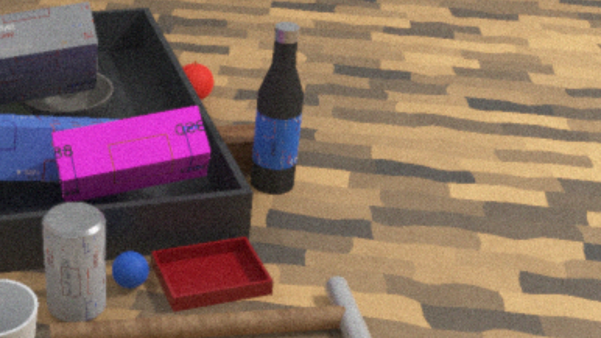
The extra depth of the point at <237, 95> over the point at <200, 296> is 469 millimeters.
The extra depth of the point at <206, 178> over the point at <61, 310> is 291 millimeters.
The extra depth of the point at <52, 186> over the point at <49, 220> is 272 millimeters.
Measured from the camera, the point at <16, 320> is 937 millimeters away.
